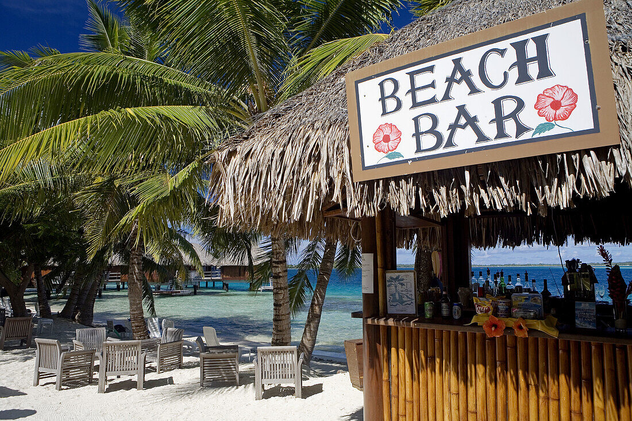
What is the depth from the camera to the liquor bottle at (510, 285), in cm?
440.0
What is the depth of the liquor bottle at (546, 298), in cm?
372.3
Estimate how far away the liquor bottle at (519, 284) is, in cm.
405.9
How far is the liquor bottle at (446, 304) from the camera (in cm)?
334.8
